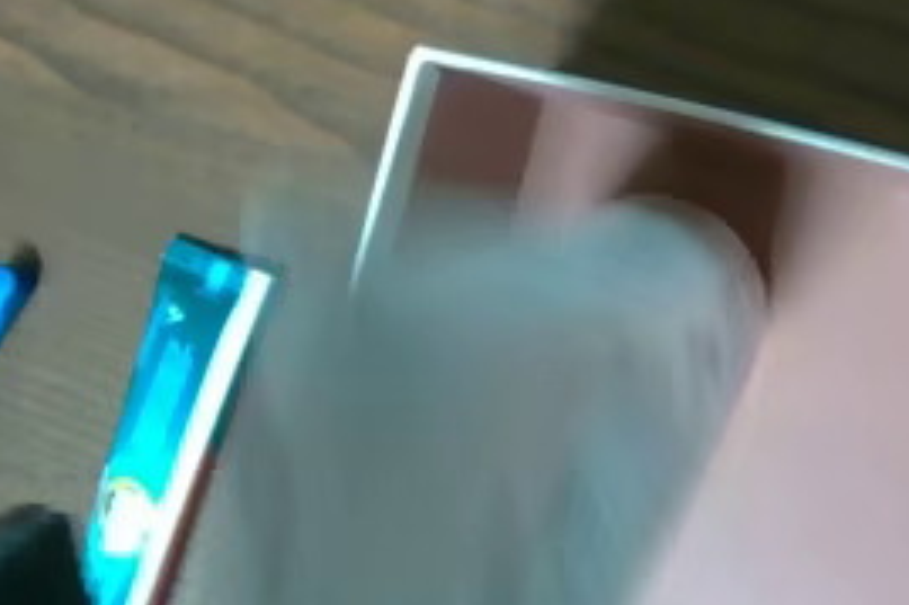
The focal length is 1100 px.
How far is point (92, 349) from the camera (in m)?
0.297
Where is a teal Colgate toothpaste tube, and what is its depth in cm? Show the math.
Location: (214, 285)
Edge pixels: (95, 505), (178, 535)
Size in the image = sqrt((178 - 95)^2 + (535 - 505)^2) = 88 px
Actual size ≈ 2.3 cm
Distance = focal length * actual size / size in the image = 1100 * 2.3 / 88 = 28.8 cm
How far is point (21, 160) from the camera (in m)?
0.301
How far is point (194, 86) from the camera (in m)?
0.290
